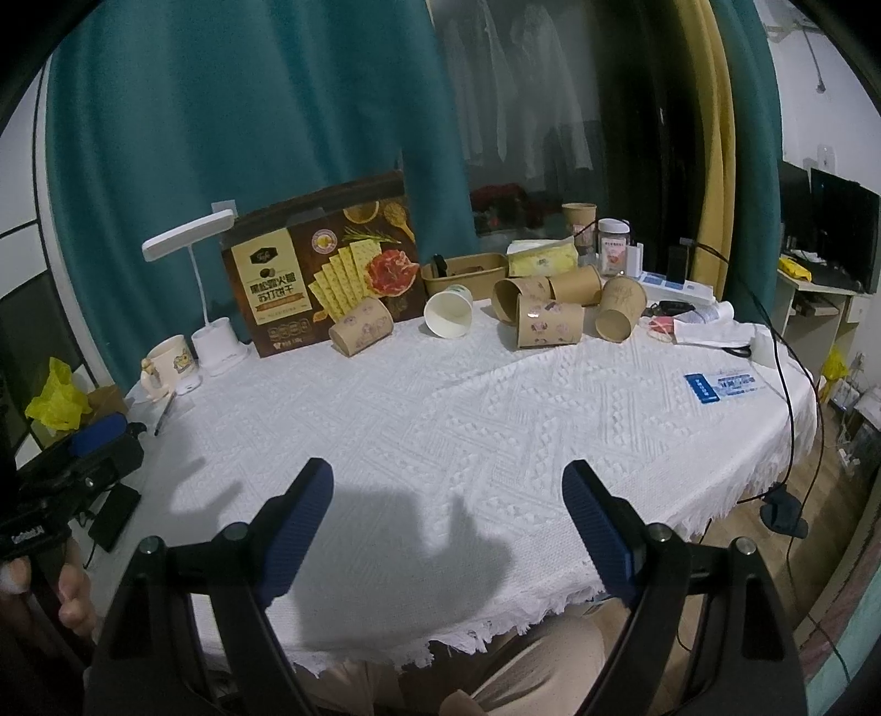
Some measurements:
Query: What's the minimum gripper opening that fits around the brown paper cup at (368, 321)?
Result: Looks like 6.2 cm.
